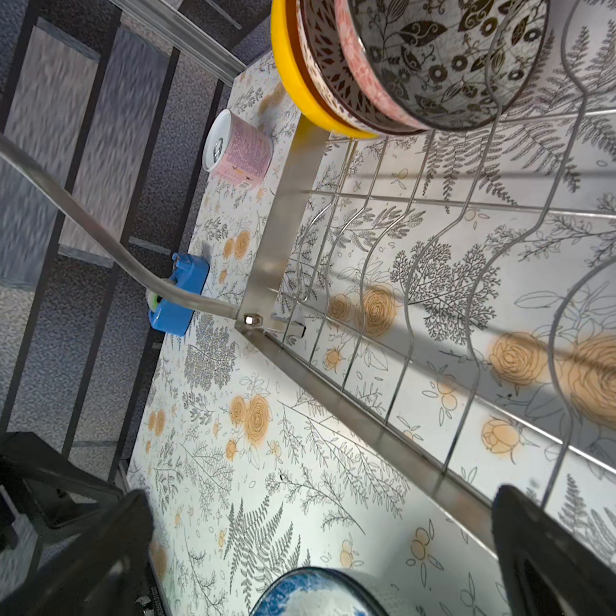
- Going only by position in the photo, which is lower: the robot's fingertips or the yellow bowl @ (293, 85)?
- the robot's fingertips
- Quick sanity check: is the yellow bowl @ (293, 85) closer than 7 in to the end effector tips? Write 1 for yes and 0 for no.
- 0
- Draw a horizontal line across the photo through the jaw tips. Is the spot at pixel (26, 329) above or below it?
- above
